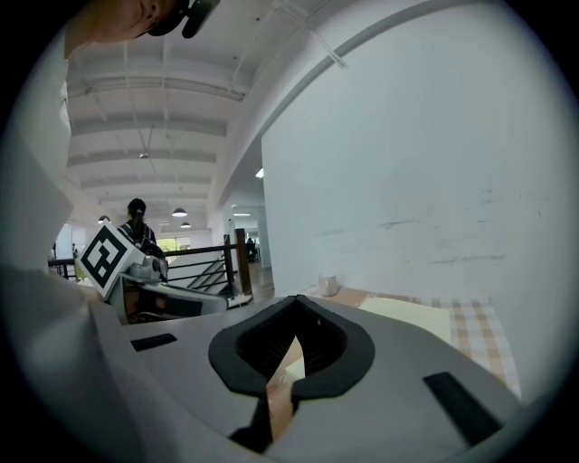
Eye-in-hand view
(1) How do the white cup at pixel (327, 286) and the point at (184, 180) compare, which is closer to the camera? Answer in a sentence.
Solution: That would be the white cup at pixel (327, 286).
(2) Report the depth value at the point at (189, 258). Answer in a sentence.
Solution: The point at (189, 258) sits about 1.96 metres away.
(3) Distance from camera: which is greater, the point at (184, 216) or the point at (353, 260)? Answer in a sentence.
Solution: The point at (184, 216) sits farther back.
(4) Say whether the point at (264, 127) is located less than 0.8 metres from the camera that shot this. Write 1 for yes and 0 for no.
Solution: 0
(5) Give the depth of the point at (360, 166) relative to the camera. Tell me briefly.
Solution: Roughly 0.54 metres from the viewpoint.
(6) Can you tell how far the point at (230, 118) is from the camera? Tell me briefly.
Solution: About 2.38 metres from the camera.
(7) Q: distance between the white cup at pixel (327, 286) and the point at (189, 258)? Answer in a sentence.
Solution: I get 2.38 metres.
